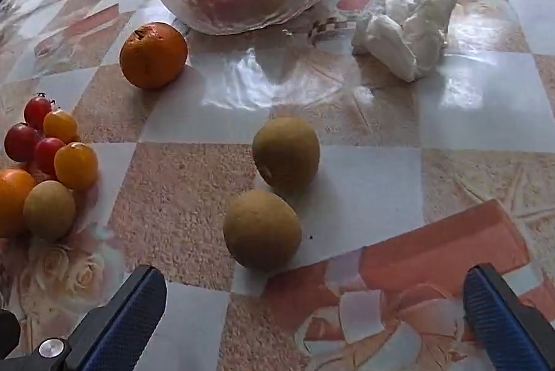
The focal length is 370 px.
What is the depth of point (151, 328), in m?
0.096
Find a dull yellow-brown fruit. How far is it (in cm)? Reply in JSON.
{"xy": [260, 227], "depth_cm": 11.3}
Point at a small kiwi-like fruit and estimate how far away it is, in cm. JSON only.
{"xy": [49, 206], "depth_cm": 13.3}
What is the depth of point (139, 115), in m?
0.178
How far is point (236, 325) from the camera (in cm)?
11.6
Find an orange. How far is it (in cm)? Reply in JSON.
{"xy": [153, 55], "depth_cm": 16.8}
